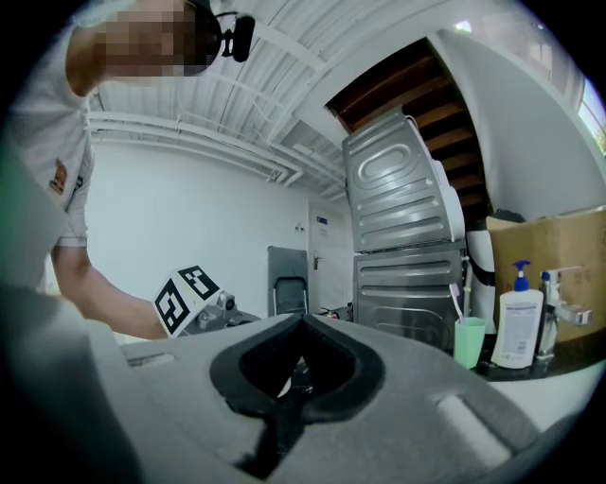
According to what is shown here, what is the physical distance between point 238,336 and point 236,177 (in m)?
2.33

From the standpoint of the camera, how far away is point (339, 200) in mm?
3392

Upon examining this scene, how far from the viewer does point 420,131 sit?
1.05m

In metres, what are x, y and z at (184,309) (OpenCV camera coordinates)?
(-0.131, 0.075, 0.119)

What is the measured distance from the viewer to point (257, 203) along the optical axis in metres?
2.05

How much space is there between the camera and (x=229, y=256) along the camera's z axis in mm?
1669

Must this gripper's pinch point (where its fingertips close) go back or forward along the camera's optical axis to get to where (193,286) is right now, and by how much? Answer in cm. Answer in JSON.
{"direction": "forward", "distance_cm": 4.1}

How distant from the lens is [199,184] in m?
1.57

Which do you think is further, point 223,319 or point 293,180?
point 293,180

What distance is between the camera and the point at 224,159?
5.742ft

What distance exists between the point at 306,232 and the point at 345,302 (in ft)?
5.78

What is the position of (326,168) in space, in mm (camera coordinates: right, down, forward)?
(351, -1157, 2141)

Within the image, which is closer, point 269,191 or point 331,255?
point 269,191

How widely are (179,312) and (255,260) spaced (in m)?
1.84

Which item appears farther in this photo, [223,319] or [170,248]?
[170,248]

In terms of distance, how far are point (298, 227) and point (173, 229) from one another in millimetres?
1826

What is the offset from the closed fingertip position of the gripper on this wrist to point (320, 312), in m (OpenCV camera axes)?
(0.299, 1.250, 2.306)

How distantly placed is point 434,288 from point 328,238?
247.3 centimetres

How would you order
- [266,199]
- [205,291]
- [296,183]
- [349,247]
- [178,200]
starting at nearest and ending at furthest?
[205,291], [178,200], [266,199], [296,183], [349,247]

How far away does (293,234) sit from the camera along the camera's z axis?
235.8 cm

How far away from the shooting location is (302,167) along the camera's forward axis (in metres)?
2.13

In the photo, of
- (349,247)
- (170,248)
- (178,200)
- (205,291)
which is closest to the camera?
(205,291)

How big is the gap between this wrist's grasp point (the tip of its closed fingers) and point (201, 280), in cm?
15.0

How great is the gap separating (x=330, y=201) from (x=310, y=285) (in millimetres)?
1927

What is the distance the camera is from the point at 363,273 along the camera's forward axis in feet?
2.31

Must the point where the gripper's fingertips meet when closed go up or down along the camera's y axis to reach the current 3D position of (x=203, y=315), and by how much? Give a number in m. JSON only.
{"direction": "down", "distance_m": 0.039}

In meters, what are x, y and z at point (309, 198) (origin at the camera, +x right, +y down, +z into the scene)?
(0.096, -0.849, 2.779)
